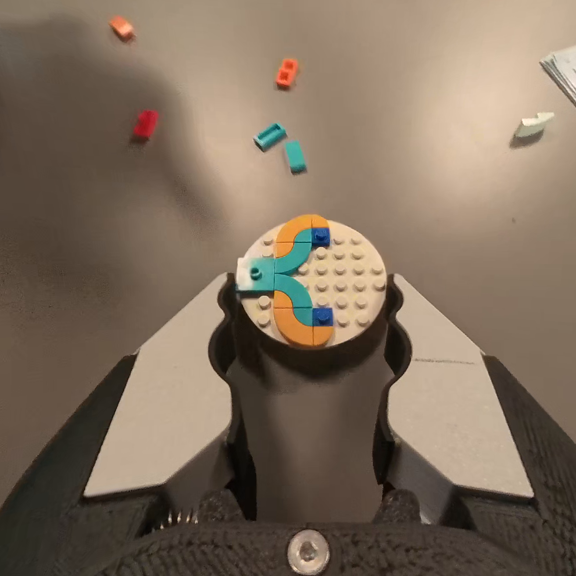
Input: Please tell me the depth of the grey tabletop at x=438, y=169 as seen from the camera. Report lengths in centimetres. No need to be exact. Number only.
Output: 18
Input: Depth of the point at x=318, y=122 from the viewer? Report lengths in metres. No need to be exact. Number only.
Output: 0.19
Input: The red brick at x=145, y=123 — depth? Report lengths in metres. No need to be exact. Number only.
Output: 0.20
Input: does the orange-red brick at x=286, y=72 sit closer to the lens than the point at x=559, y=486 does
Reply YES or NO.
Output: NO
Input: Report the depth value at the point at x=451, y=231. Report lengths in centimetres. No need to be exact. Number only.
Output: 16
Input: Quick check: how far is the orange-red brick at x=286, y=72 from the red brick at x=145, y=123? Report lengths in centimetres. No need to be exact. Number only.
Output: 8
